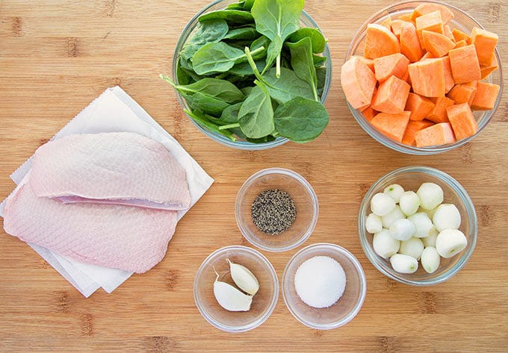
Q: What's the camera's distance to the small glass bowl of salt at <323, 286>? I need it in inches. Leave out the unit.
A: 27.6
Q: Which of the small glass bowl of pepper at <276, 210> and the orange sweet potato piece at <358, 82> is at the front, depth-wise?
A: orange sweet potato piece
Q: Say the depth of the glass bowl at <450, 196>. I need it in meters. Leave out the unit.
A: 0.699
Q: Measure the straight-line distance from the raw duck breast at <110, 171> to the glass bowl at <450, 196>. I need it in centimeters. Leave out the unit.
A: 33.5
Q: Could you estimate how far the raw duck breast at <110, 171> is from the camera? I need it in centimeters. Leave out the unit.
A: 68.6
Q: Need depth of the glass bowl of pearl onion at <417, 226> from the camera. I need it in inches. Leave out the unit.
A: 26.6
